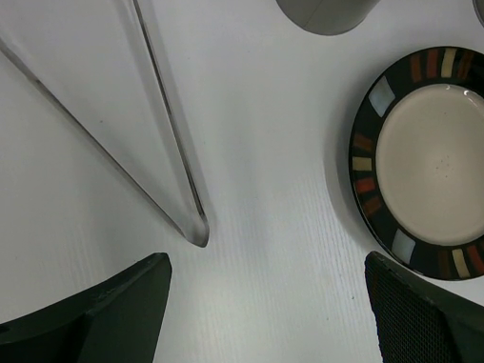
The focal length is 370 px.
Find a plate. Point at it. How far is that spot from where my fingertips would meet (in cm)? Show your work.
Where the fingertips would meet: at (264, 262), depth ≈ 14.9 cm
Plate: at (451, 151), depth ≈ 36.8 cm
Ahead = object depth - fingertip depth = 36.8 - 14.9 = 21.9 cm
Right of the fingertips ≈ 18.7 cm
Down from the fingertips ≈ -8.1 cm
Distance = sqrt(ahead^2 + right^2 + down^2) = sqrt(21.9^2 + 18.7^2 + (-8.1)^2) = 29.9 cm
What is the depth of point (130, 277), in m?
0.12
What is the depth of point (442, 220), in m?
0.36
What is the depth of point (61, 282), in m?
0.30
